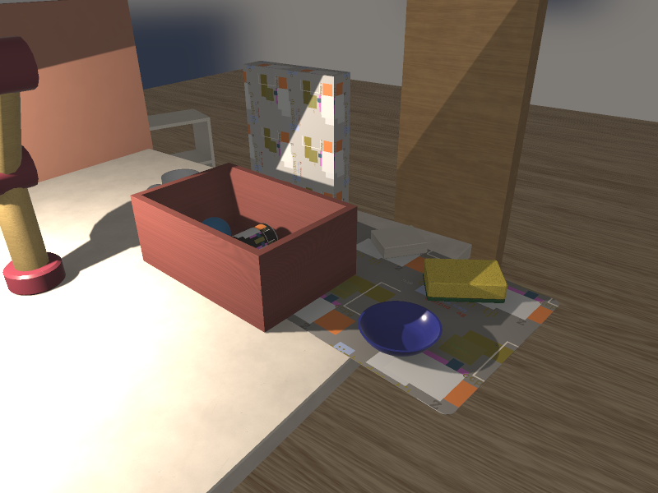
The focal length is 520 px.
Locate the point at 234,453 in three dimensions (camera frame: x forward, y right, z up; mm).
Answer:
(541, -97, -213)

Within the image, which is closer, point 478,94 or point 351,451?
point 351,451

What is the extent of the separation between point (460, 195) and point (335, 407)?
3.561 feet

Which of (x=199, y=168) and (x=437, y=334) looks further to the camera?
(x=199, y=168)

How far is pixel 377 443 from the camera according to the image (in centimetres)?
148.5

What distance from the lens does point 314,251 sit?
2.436ft

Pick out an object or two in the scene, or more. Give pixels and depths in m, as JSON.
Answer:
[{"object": "sponge", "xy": [464, 280], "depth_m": 0.768}, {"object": "bowl", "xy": [400, 328], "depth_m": 0.715}, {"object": "box", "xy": [299, 125], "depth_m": 0.930}]

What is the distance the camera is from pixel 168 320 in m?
0.74

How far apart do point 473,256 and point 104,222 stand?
167.6 cm

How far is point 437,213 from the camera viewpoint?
2328mm

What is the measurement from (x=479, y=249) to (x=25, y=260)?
73.01 inches

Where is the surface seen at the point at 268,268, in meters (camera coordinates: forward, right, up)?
(0.679, -0.078, -0.028)

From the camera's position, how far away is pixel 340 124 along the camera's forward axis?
35.51 inches

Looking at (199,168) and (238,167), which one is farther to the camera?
(199,168)

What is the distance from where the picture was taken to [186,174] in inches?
38.93

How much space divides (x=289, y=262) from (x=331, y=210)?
0.14 meters

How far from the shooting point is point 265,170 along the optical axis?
3.370 ft

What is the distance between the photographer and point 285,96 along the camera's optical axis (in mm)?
923
